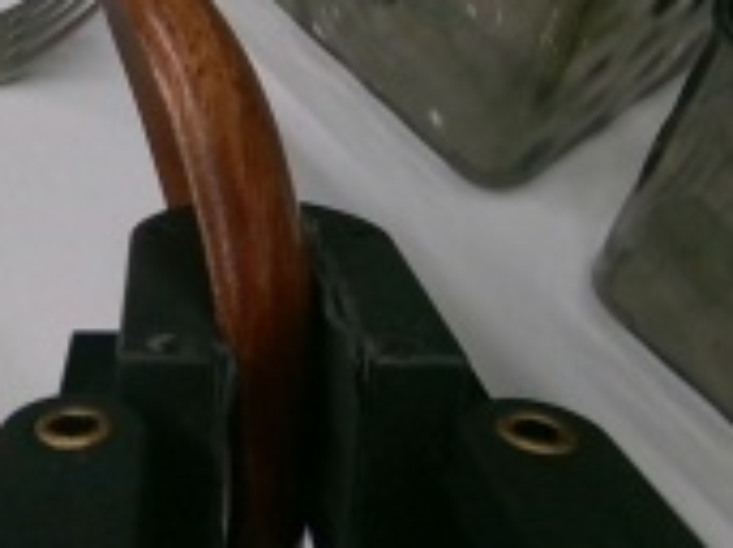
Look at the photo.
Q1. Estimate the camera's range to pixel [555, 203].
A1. roughly 20.7 centimeters

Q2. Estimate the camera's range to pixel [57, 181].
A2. roughly 20.4 centimeters

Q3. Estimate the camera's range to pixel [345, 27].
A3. roughly 21.0 centimeters

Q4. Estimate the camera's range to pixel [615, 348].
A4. roughly 19.2 centimeters

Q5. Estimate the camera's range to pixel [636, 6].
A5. roughly 17.8 centimeters

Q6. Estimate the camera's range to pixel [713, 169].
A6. roughly 15.4 centimeters

